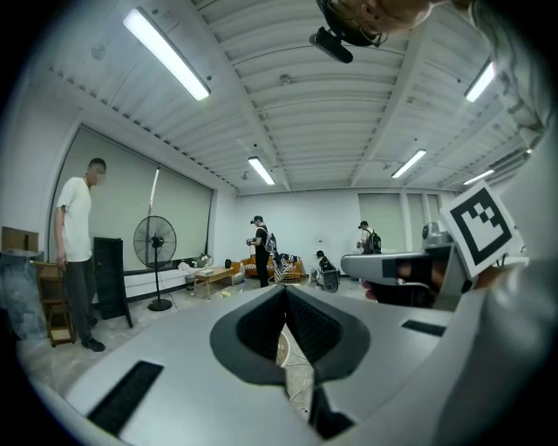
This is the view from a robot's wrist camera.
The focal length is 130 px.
Q1. What's the camera depth reading for the spot at x=357, y=220 in meters? Answer in a sentence.
A1. Looking through the camera, the spot at x=357, y=220 is about 3.60 m away.

Q2. Give me the range from the camera to the spot at x=274, y=226. Use meters. Answer in a sentence.
A2. The range from the camera to the spot at x=274, y=226 is 4.09 m.

Q3. closer one? the spot at x=188, y=178 / the spot at x=303, y=245
Answer in a sentence.
A3. Of the spot at x=188, y=178 and the spot at x=303, y=245, the one in front from the camera's view is the spot at x=188, y=178.

